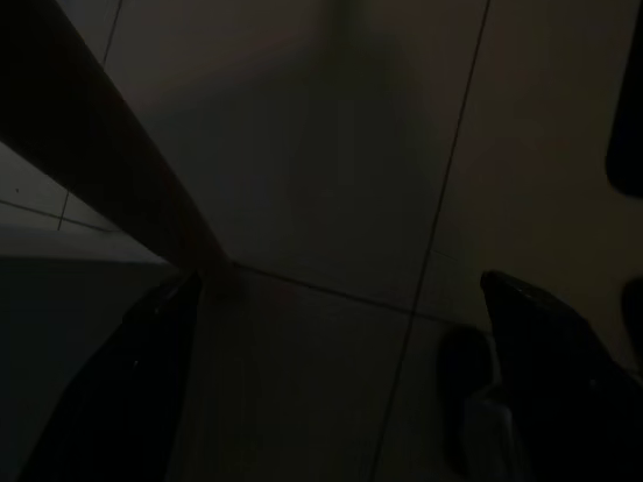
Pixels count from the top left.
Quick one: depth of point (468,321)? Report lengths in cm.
68.6 centimeters
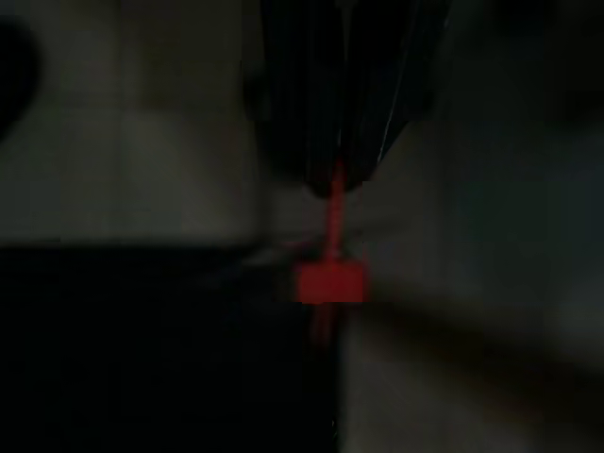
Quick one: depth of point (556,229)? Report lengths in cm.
80.0 centimeters
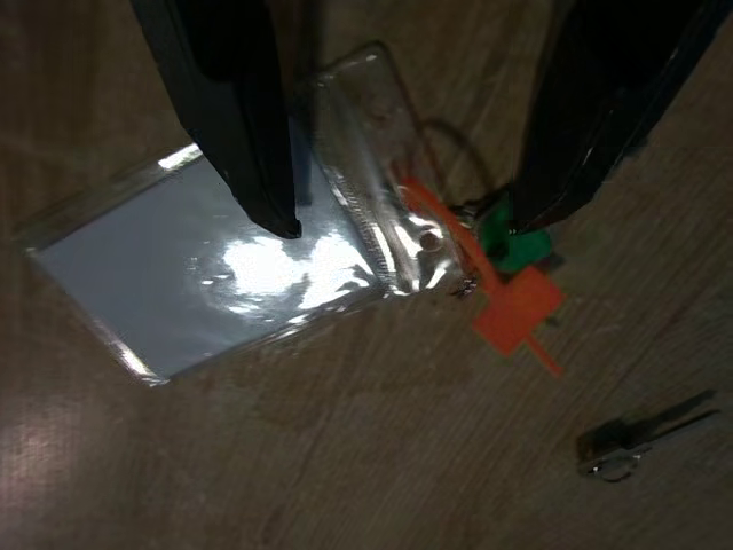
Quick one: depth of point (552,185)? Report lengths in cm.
8.8 centimeters
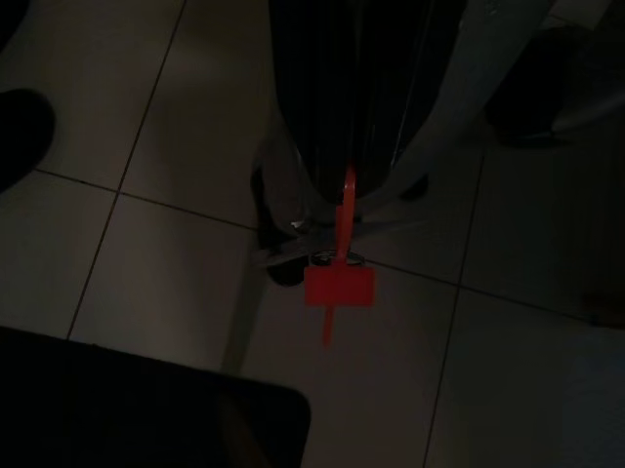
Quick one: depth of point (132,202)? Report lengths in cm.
63.6 centimeters
